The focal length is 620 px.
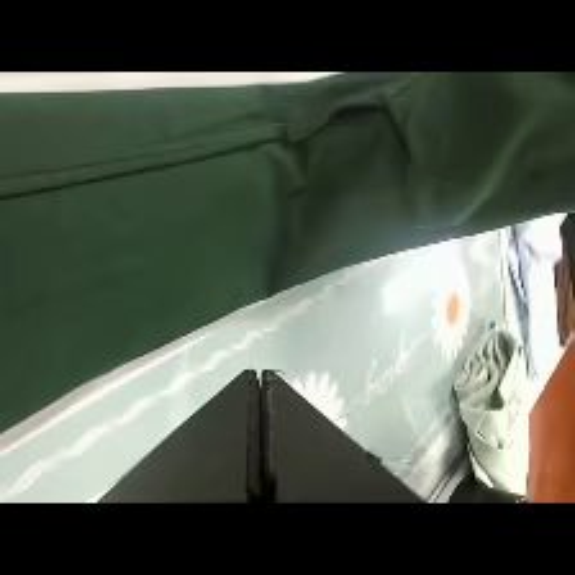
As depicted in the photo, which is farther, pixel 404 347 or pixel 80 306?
pixel 404 347

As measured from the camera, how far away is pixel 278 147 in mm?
431

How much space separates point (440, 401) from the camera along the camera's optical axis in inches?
27.46

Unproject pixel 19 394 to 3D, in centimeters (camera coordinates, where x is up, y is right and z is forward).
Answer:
(-4.7, -12.1, 30.0)

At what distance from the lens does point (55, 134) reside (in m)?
0.307

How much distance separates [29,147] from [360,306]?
0.332 m

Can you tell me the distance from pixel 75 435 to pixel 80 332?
5.5cm

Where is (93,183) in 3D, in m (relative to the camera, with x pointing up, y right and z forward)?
(0.060, -0.091, 0.323)

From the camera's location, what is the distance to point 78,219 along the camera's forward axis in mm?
318

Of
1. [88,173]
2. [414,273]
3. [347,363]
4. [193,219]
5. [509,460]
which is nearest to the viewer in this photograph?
[88,173]

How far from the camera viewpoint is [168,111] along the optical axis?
362 mm

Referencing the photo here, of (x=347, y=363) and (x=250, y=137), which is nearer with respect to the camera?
(x=250, y=137)

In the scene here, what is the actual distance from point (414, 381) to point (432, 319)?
0.244 feet

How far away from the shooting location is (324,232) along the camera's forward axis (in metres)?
0.449

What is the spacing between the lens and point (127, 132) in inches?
13.33

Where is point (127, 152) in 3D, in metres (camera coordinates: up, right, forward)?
(0.079, -0.077, 0.338)

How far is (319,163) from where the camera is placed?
0.441 meters

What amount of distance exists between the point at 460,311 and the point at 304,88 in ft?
1.269

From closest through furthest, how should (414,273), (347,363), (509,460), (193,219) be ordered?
(193,219) < (347,363) < (414,273) < (509,460)

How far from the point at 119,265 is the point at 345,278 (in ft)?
0.791

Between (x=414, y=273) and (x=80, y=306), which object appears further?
(x=414, y=273)

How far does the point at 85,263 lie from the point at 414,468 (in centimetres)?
45.8

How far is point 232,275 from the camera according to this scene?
0.409 m
